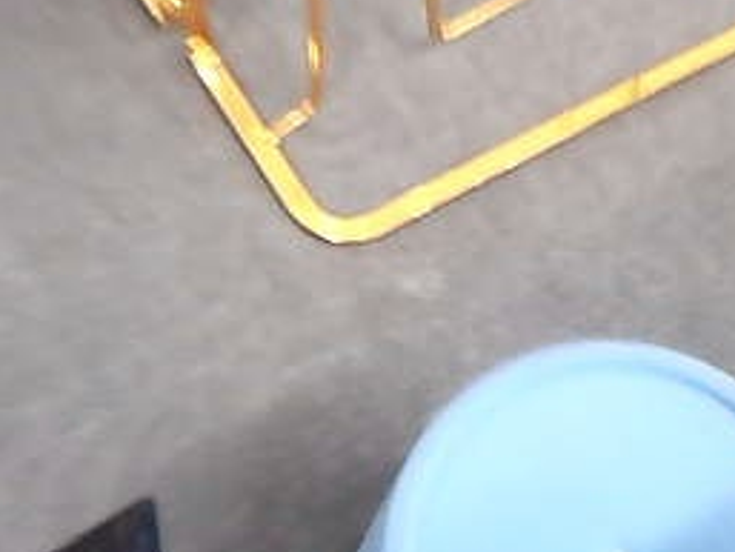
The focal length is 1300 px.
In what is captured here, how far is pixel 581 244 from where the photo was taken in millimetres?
297

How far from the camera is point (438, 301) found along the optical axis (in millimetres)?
290

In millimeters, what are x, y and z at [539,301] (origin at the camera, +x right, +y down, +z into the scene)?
(38, 6, 290)

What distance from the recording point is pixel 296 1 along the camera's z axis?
1.076ft

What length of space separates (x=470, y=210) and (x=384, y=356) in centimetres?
4.1

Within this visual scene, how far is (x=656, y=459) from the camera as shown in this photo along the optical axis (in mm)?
159

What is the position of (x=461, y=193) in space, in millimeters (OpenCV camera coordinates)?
(22, -19, 303)

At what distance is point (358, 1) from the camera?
1.076ft

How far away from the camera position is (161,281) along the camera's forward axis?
0.963 feet

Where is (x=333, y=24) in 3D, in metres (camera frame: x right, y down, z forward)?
(-0.008, -0.062, 0.324)

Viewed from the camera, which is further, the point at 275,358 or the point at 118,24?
the point at 118,24

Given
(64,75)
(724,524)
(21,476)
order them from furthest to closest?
(64,75) > (21,476) > (724,524)

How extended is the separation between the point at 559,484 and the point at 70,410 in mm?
148

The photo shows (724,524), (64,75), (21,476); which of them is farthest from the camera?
(64,75)

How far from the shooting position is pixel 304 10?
32.7 cm

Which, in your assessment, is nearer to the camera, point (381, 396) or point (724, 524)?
point (724, 524)

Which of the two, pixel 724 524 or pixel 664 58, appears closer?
pixel 724 524

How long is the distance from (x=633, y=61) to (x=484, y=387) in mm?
178

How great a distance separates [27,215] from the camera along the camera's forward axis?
30.2cm

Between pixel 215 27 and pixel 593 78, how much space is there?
0.093 m

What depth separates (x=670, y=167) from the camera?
1.004ft

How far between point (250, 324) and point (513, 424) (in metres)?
0.135

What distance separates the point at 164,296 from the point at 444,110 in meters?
0.079
